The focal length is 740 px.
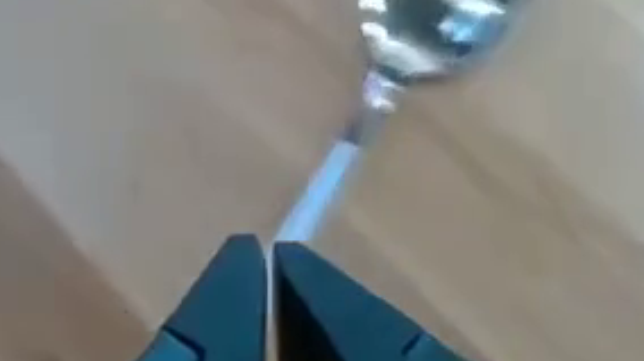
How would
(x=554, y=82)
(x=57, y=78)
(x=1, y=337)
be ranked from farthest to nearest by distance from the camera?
(x=554, y=82) > (x=57, y=78) > (x=1, y=337)

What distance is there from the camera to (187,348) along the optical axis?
0.228ft

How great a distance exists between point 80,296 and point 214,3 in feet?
0.24

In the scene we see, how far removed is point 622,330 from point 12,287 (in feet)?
0.39

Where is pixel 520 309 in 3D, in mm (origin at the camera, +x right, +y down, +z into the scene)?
(38, 25, 154)

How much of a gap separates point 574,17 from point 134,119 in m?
0.11

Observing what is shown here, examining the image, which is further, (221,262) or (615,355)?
(615,355)

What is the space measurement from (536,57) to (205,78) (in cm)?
7.7

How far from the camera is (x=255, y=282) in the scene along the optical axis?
0.289ft

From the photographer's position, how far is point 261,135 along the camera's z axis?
157 millimetres

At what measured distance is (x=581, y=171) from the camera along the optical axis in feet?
0.56

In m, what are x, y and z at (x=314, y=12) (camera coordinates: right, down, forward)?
(-0.002, -0.039, 0.171)

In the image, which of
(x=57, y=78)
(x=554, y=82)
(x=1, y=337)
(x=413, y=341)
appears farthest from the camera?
(x=554, y=82)

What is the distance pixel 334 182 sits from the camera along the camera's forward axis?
15.6 centimetres

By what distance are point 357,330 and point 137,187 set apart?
3.23 inches

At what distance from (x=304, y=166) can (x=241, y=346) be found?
0.286 feet

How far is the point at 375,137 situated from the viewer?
0.533ft

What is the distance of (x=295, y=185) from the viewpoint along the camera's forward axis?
0.15 meters

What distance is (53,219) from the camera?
141 millimetres

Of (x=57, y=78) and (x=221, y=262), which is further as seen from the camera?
(x=57, y=78)

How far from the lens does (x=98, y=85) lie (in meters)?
0.15

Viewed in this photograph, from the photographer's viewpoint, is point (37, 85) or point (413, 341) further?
point (37, 85)

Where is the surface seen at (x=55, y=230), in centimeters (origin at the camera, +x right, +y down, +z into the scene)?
(-5.2, 1.0, 14.0)
